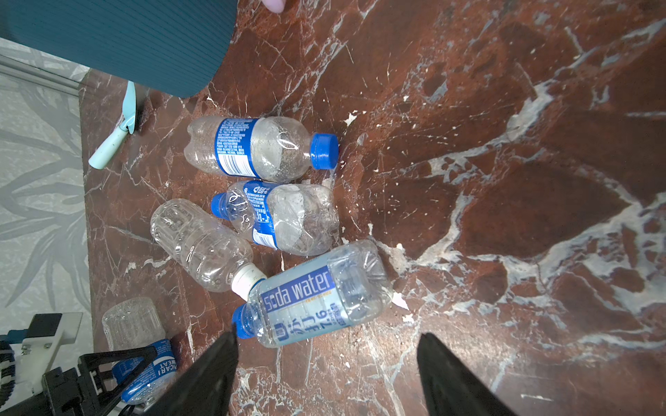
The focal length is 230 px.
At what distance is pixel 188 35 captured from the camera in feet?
0.901

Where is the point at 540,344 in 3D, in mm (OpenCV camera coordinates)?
(143, 83, 154)

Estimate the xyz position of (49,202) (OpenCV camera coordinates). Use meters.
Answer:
(-0.675, -0.019, 0.576)

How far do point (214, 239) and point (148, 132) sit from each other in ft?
0.997

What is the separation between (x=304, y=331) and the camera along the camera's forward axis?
0.181 meters

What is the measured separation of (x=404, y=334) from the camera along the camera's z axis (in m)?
0.197

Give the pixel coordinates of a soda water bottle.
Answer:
[316, 295]

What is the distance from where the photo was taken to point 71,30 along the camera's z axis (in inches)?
8.63

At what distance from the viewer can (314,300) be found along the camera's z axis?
17.5cm

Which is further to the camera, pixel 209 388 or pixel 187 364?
pixel 187 364

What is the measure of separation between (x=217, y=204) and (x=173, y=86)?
187mm

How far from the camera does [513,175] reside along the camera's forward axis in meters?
0.163

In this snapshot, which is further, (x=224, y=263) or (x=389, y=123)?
(x=224, y=263)

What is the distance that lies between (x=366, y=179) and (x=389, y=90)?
7.5cm

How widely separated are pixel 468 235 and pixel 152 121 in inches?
19.85

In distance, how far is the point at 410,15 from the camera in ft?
0.653

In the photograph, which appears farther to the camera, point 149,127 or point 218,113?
point 149,127

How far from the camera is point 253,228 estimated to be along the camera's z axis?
0.800 ft
